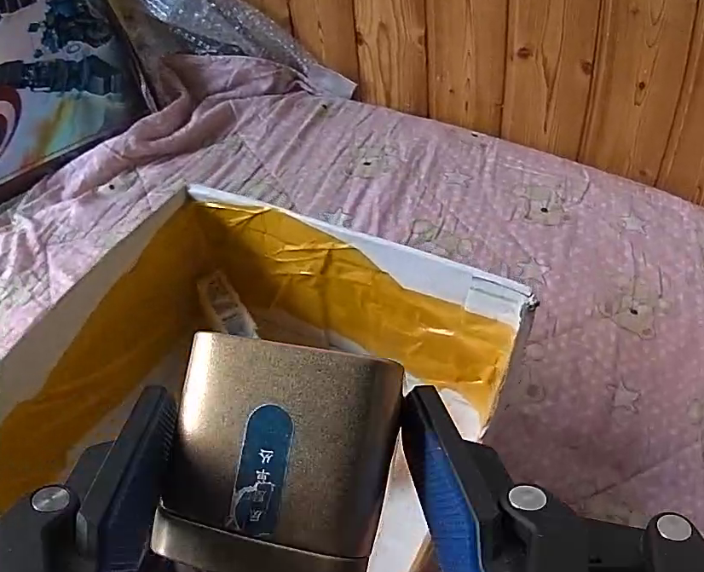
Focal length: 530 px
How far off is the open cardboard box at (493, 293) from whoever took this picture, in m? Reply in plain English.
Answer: Somewhere near 0.257 m.
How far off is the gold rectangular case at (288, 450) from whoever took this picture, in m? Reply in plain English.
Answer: Somewhere near 0.099 m.
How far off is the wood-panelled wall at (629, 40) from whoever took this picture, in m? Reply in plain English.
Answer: Somewhere near 0.398 m.
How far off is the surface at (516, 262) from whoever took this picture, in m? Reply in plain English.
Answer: Somewhere near 0.422 m.
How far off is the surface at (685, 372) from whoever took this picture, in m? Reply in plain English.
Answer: Somewhere near 0.336 m.
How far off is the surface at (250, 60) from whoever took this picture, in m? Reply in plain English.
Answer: Somewhere near 0.602 m.
